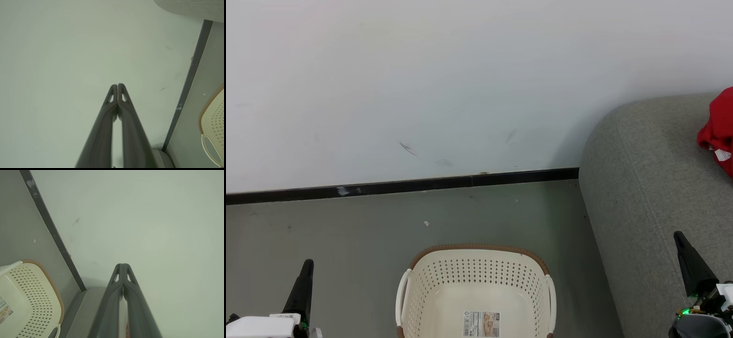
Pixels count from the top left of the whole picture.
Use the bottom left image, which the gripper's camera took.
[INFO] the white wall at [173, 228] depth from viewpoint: 19.0 in
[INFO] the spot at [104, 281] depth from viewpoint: 30.5 in
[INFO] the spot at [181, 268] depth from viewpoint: 22.9 in
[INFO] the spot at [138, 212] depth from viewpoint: 19.2 in
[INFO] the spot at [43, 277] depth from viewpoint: 17.1 in
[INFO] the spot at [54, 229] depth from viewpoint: 24.7 in
